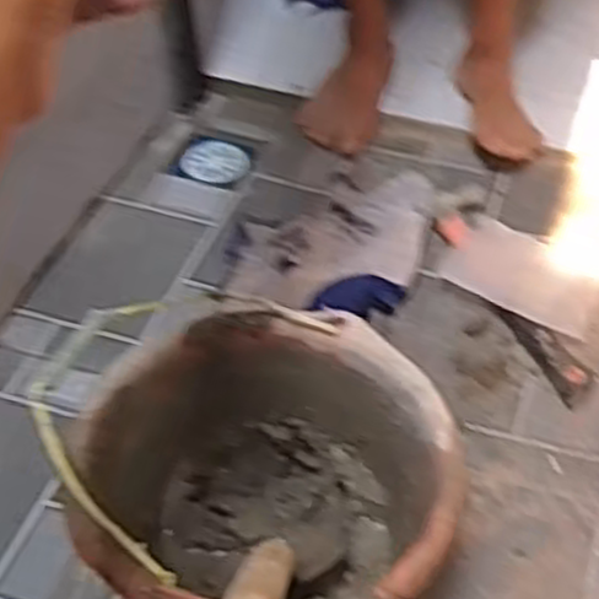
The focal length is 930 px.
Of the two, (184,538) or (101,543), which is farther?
(184,538)

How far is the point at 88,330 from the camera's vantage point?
2.397 feet

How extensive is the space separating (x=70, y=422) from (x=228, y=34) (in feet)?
2.72

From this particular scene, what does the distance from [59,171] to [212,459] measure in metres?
0.42

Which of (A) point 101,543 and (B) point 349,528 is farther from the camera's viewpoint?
(B) point 349,528

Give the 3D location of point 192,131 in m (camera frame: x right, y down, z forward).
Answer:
(-0.140, -0.221, 1.283)

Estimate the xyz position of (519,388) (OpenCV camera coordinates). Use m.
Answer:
(0.229, 0.093, 0.950)

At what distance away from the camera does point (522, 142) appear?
46.95 inches

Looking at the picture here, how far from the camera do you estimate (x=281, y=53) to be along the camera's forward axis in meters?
1.35

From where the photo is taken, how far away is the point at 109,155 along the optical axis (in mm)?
1175

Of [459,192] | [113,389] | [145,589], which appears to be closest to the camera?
[145,589]

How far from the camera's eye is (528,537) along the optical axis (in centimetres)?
83.5

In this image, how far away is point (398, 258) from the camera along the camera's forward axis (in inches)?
41.13

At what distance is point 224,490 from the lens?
2.883 ft

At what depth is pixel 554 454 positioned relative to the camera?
90.2cm

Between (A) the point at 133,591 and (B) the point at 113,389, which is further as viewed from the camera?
(B) the point at 113,389

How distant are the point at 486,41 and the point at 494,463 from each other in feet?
1.88

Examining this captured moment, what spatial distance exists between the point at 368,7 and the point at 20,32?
909 millimetres

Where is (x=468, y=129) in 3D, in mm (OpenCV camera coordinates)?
(220, -219, 1215)

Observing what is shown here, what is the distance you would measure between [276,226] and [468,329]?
0.27m

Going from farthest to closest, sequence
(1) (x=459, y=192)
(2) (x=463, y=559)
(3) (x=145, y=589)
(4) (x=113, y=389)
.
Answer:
(1) (x=459, y=192) > (2) (x=463, y=559) > (4) (x=113, y=389) > (3) (x=145, y=589)

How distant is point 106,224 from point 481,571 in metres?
0.61

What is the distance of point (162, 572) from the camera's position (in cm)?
61.9
